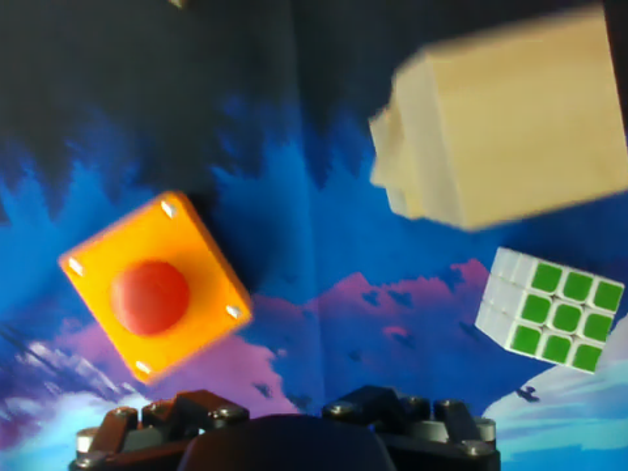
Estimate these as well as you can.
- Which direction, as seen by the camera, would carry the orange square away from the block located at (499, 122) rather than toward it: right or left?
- Left
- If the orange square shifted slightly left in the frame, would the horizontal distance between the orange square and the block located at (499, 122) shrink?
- No
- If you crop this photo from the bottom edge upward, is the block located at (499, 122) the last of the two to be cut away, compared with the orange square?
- Yes
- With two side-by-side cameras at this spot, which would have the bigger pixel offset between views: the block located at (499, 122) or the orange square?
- The block
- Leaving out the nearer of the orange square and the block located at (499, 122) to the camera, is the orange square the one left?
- Yes
